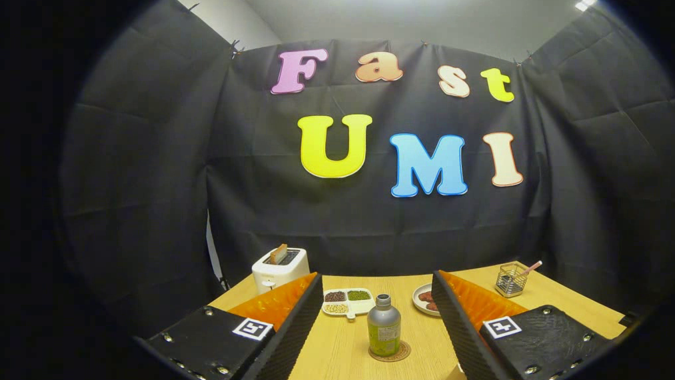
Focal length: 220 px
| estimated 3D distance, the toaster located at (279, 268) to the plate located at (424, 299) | 16.4 inches |
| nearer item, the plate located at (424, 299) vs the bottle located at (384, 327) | The bottle |
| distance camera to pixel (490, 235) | 30.8 inches |
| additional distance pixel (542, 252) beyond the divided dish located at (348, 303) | 4.6 inches |
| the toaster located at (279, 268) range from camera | 20.6 inches |
